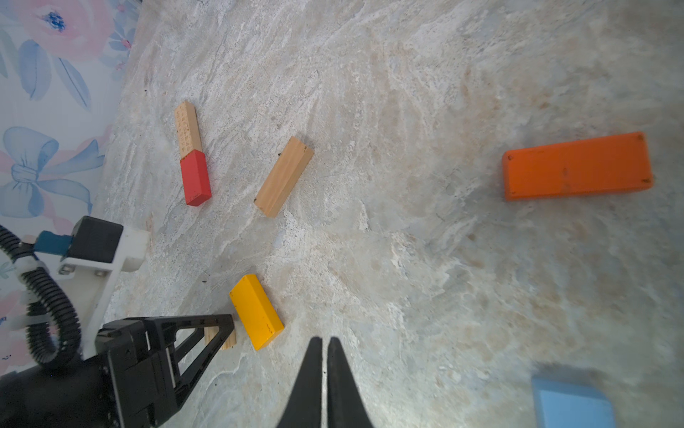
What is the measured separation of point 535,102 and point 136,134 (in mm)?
520

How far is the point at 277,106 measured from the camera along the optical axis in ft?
0.893

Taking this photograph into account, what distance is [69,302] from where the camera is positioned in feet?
0.500

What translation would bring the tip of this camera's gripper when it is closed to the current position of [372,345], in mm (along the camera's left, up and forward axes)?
(-36, -48, 98)

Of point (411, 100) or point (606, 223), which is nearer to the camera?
point (606, 223)

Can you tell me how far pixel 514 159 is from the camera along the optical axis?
0.155 metres

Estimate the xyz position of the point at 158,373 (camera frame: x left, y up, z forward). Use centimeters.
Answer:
(11.6, -10.3, 16.6)

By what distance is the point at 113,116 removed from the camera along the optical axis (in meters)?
0.497

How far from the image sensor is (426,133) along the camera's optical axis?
0.646 ft

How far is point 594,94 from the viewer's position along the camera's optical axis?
0.155 metres

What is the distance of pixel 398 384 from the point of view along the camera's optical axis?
18.1 centimetres

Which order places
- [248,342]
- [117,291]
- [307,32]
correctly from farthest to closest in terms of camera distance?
[117,291], [307,32], [248,342]

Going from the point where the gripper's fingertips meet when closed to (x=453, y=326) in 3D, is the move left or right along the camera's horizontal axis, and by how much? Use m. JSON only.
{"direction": "right", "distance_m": 0.090}

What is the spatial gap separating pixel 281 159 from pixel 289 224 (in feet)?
0.202

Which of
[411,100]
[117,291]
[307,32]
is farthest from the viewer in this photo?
[117,291]

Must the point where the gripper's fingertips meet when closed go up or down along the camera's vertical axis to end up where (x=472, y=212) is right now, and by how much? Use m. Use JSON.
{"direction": "up", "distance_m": 0.052}

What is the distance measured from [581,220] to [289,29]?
31.7 centimetres

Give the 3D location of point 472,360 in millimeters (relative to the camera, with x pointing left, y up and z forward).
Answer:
(-100, -93, 163)

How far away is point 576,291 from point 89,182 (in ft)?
2.355

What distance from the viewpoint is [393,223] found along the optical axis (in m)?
0.199

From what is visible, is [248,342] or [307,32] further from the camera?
[307,32]

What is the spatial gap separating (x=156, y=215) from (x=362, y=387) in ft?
1.102

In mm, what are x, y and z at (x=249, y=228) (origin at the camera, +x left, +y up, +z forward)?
(86, -15, 265)

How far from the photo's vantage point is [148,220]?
0.349 m

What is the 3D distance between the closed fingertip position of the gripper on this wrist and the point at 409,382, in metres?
0.123

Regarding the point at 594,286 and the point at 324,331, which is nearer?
the point at 594,286

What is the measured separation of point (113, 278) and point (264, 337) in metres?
0.126
